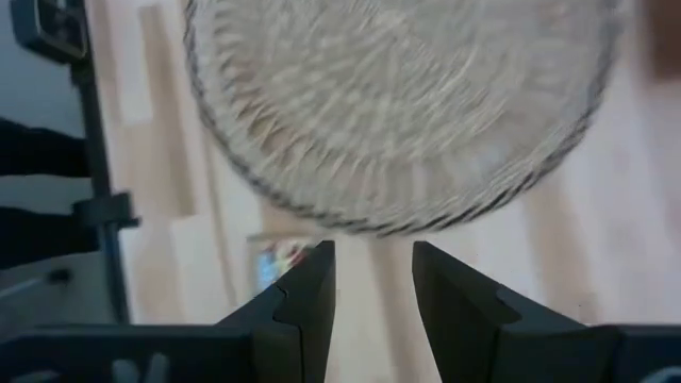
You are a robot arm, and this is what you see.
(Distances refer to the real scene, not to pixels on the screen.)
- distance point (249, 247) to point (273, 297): 9.7 inches
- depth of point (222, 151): 12.3 inches
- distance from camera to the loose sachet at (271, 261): 11.9 inches
